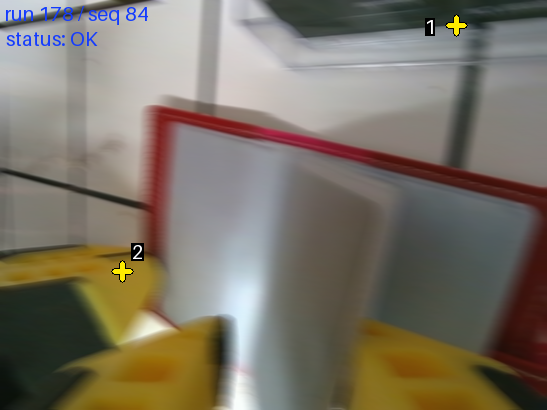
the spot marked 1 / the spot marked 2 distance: 15.0 centimetres
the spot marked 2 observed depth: 14.6 centimetres
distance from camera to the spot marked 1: 9.2 centimetres
